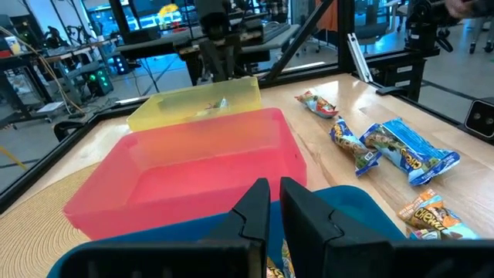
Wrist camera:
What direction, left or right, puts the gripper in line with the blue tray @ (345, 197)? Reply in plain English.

Right, that's it.

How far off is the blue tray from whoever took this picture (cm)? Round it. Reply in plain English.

Roughly 22 centimetres from the viewpoint.

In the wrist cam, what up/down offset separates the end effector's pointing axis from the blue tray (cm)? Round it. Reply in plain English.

It's 6 centimetres down.

